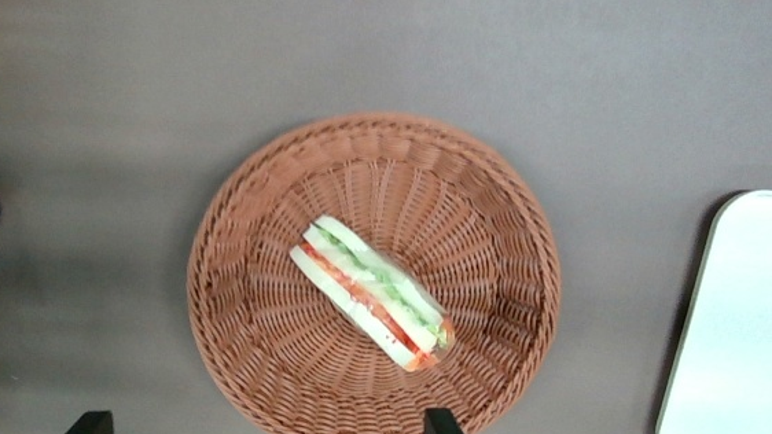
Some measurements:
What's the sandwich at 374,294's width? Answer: Looks like 5.1 centimetres.
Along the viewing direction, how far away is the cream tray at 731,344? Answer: Estimated at 48.3 centimetres.
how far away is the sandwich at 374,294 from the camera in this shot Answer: Around 38.1 centimetres.
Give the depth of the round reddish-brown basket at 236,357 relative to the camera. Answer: The round reddish-brown basket at 236,357 sits about 45.4 centimetres away.
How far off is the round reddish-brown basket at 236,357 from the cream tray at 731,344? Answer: About 44.7 centimetres, straight-line.
